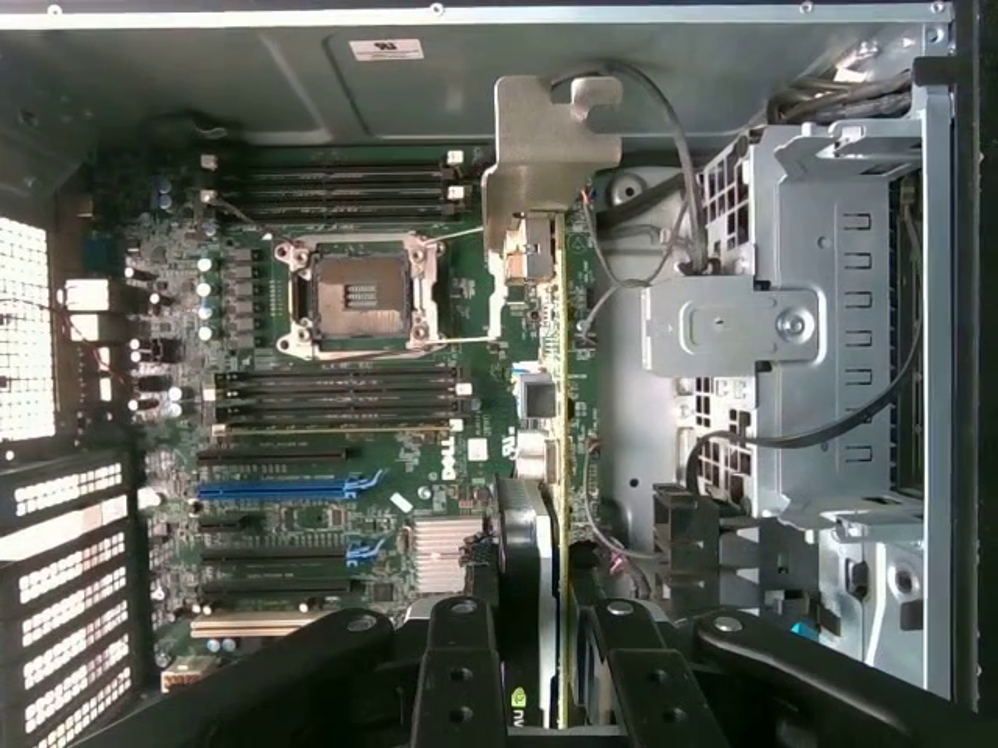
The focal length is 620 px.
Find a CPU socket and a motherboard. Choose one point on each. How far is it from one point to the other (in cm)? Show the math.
CPU socket: pixel (359, 287), depth ≈ 37.0 cm
Motherboard: pixel (340, 366), depth ≈ 37.2 cm
Offset across the image ≈ 4.9 cm
Depth offset = 37.2 − 37.0 = 0.2 cm
Distance = √(offset across the image² + depth offset²) = √(4.9² + 0.2²) = 4.9 cm
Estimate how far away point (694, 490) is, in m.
0.352
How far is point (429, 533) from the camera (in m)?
0.373
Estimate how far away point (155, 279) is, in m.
0.370
